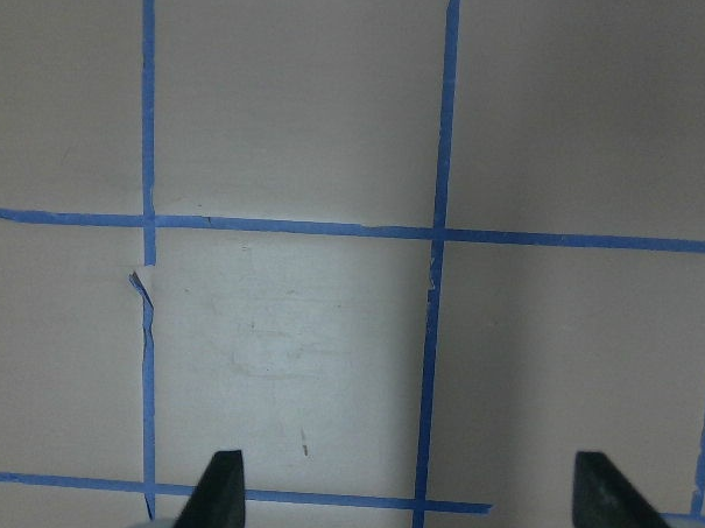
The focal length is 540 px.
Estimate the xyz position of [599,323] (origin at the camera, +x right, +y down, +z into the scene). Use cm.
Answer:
(20.7, 5.0, 44.8)

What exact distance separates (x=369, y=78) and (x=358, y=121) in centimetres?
3.5

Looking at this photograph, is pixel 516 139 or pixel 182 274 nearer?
pixel 516 139

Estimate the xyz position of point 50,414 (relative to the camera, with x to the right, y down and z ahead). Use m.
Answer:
(-0.268, 0.133, 0.482)

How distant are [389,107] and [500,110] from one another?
0.088 m

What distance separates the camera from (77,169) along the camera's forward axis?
455 millimetres

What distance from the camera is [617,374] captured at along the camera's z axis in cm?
45.2

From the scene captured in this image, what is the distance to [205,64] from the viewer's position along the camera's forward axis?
43.9 cm

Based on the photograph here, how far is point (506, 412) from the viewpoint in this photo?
1.512 feet

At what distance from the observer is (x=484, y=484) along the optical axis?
47.0 cm

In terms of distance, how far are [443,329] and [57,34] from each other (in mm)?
397

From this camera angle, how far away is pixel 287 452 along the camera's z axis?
18.71 inches

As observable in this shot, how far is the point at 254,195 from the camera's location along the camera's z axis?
45.0cm

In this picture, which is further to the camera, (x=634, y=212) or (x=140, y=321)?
(x=140, y=321)

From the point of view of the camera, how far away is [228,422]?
1.558 ft

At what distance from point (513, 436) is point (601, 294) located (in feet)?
0.468

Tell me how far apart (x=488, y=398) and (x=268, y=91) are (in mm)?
315

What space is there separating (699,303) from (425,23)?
1.050ft

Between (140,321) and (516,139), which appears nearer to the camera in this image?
(516,139)

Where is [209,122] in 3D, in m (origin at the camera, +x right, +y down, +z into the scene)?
(-0.117, -0.115, 0.445)

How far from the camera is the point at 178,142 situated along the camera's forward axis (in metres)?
0.448
